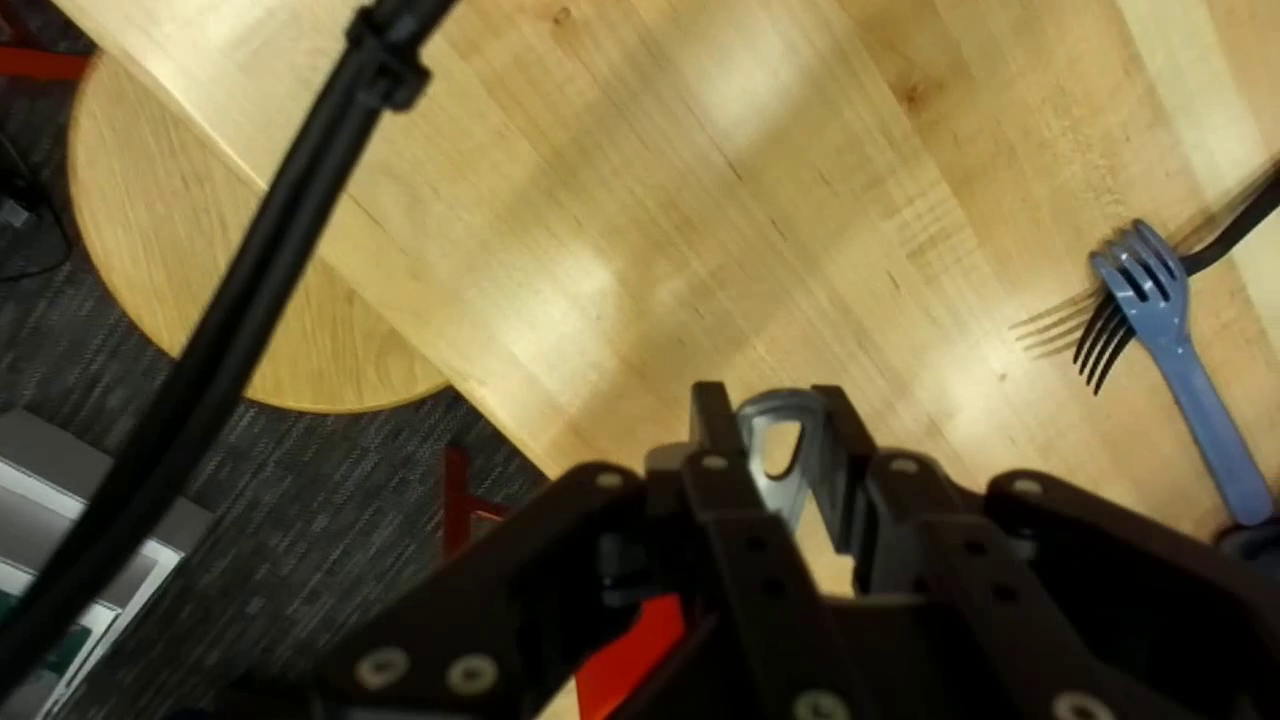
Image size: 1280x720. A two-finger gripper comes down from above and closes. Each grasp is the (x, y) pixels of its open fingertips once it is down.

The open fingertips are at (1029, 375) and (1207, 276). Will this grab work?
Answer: Yes

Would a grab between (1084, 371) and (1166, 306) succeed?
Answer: No

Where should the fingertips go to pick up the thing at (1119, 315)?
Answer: [[1025, 382], [1208, 242]]

